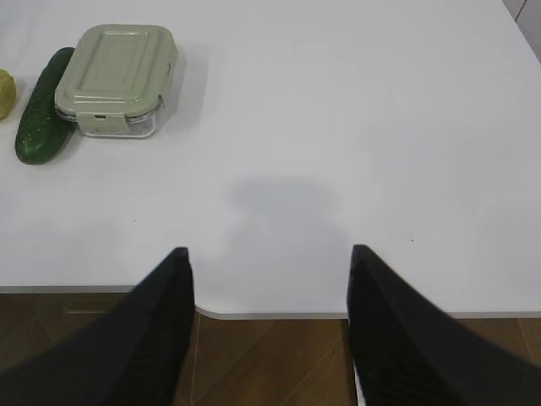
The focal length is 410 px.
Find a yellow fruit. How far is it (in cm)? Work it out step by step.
Position in the image: (8, 90)
Endpoints: (8, 73), (8, 114)
Size in the image = 114 - 73 = 41 px
Real size ~ 4.5 cm
Depth = focal length * real size / size in the image = 410 * 4.5 / 41 = 45.0 cm
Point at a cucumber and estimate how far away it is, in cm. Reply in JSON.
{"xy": [44, 133], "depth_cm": 41.1}
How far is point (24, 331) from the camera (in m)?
1.06
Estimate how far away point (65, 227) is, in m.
0.38
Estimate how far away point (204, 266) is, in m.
0.36
